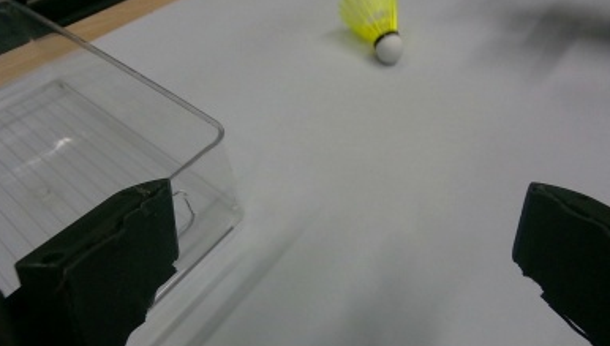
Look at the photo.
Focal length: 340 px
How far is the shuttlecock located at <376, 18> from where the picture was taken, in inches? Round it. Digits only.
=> 13
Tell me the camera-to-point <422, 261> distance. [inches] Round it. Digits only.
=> 8
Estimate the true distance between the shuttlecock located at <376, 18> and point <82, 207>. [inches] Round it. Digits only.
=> 12
